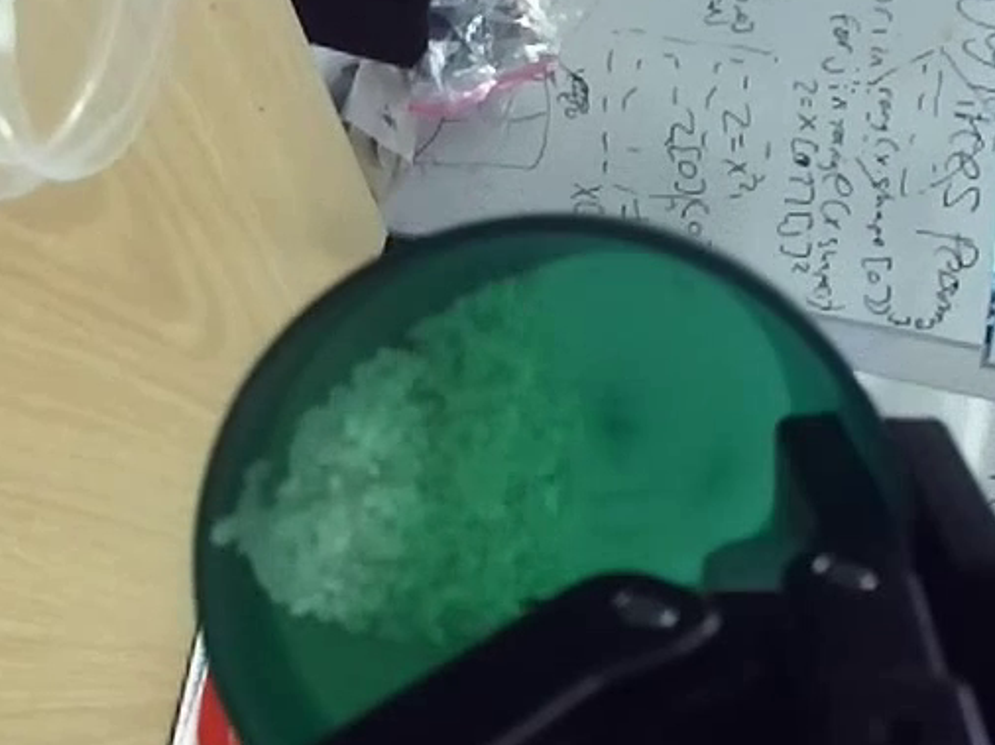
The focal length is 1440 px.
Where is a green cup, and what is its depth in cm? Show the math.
Pixel: (500, 423)
Edges: (196, 556), (818, 333)
Size in the image = √((818 - 196)² + (556 - 333)²) = 661 px
Real size ≈ 7.7 cm
Distance from the camera = focal length · real size / size in the image = 1440 · 7.7 / 661 = 16.8 cm
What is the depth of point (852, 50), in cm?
162.1
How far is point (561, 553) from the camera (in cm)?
16.8
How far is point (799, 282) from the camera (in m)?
1.55
